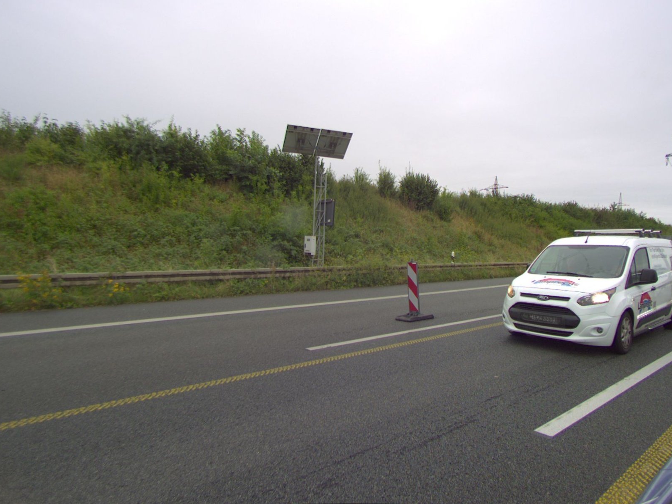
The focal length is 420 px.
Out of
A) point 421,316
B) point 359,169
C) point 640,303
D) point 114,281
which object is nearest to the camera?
point 640,303

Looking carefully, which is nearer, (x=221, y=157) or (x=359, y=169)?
(x=221, y=157)

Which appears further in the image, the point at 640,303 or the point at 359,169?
the point at 359,169

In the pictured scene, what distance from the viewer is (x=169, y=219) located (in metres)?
18.0

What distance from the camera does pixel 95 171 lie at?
18.8 metres

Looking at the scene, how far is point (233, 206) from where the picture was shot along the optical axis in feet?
62.5

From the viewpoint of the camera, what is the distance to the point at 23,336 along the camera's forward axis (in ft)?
22.7

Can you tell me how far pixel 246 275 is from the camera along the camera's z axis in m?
13.5

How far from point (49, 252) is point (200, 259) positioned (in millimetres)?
4603

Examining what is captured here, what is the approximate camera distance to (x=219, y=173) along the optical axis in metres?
22.9

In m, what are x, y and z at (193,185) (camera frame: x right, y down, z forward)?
(-6.27, -2.86, 18.68)

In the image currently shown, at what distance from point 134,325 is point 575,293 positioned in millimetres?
7488

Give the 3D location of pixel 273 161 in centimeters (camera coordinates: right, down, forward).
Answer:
(-363, -510, 2440)

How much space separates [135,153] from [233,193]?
16.0 ft

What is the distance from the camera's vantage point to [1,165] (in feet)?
55.0

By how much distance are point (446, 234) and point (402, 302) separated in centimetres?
1823

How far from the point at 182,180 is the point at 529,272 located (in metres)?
17.6

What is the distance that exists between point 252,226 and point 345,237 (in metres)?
5.46

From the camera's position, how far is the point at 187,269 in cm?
1291

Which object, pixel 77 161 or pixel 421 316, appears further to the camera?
pixel 77 161

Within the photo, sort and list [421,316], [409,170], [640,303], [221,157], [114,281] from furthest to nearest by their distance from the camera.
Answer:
[409,170], [221,157], [114,281], [421,316], [640,303]

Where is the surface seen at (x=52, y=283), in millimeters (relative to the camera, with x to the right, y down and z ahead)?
(-6827, 740, 10383)

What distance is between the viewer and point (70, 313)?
9.12 m
